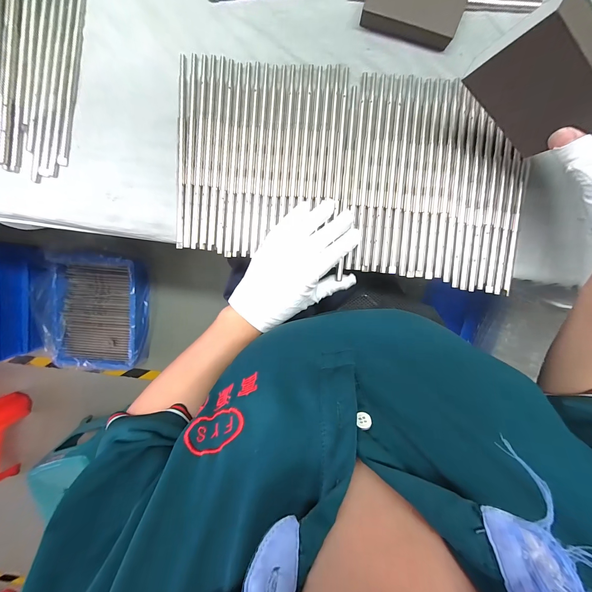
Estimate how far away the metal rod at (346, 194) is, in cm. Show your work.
Endpoints: (349, 92), (343, 273)
True size ≈ 20.5 cm
Size in the image = sqrt((349 - 343)^2 + (273 - 92)^2) = 181 px
Focal length ≈ 270 px
Depth = focal length * true size / size in the image = 270 * 20.5 / 181 = 30.6 cm
